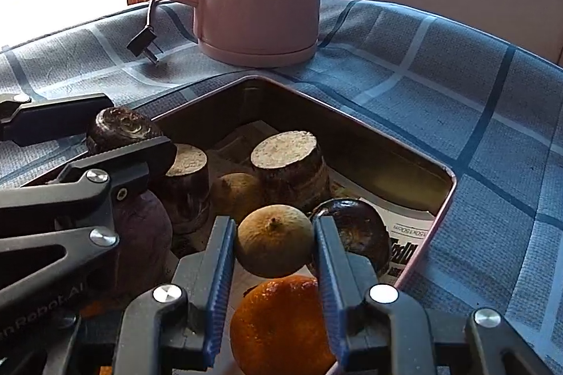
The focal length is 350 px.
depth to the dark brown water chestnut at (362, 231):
154 millimetres.
